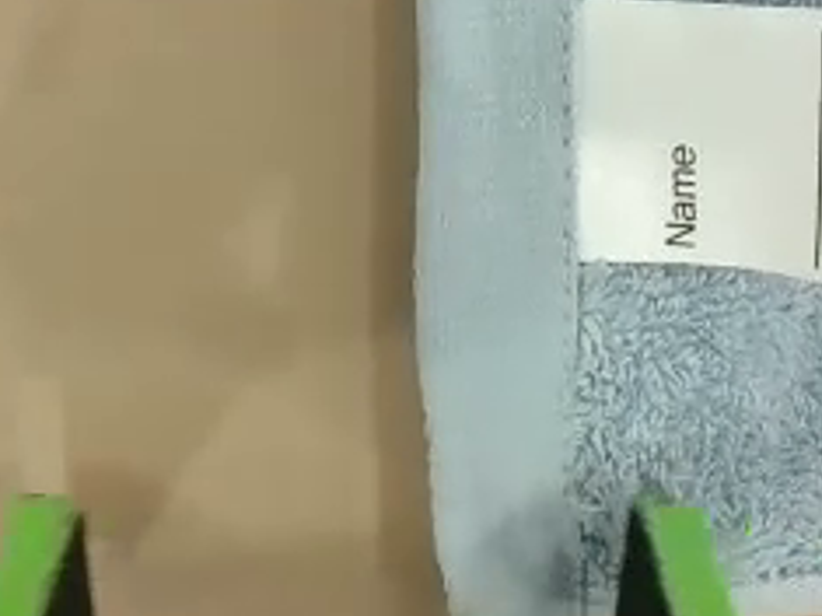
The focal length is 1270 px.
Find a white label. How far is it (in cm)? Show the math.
Position in the image: (729, 120)
Edge pixels: (718, 263), (733, 8)
Size in pixels = √((733 - 718)² + (263 - 8)²) = 255 px
True size ≈ 3.0 cm
Distance from the camera = focal length · true size / size in pixels = 1270 · 3.0 / 255 = 14.9 cm
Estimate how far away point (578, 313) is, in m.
0.15
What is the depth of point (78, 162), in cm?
14.2
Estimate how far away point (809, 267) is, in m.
0.14
